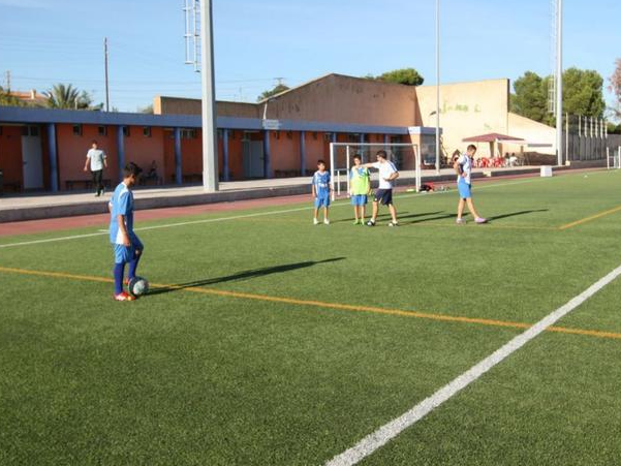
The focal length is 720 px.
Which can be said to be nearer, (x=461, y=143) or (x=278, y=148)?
(x=278, y=148)

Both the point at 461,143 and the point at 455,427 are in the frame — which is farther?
the point at 461,143

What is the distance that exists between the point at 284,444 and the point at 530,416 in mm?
1559

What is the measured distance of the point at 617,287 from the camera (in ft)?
27.9

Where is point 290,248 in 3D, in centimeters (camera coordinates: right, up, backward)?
(-34, -27, -1279)

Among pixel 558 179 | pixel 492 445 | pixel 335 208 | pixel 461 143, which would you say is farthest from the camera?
pixel 461 143

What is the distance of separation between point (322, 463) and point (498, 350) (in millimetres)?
2529

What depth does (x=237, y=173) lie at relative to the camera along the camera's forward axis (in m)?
41.6

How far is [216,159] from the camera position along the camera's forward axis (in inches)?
1072

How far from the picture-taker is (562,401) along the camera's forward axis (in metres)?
4.75

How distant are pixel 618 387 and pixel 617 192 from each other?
23994 mm

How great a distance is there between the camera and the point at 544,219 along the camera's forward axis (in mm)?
16977

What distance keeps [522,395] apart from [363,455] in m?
1.44

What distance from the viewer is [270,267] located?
10.7 metres

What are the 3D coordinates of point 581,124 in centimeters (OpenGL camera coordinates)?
(2621, 1051, -6856)

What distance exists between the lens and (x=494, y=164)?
2323 inches

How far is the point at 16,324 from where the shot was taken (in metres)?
7.42

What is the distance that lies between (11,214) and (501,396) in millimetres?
17160

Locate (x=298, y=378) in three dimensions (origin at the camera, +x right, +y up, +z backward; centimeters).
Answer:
(-9, -109, -544)

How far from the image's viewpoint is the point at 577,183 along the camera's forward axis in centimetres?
3496

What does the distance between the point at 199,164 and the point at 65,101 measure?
126ft

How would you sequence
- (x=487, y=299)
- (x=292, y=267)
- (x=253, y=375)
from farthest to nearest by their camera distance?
(x=292, y=267) > (x=487, y=299) > (x=253, y=375)
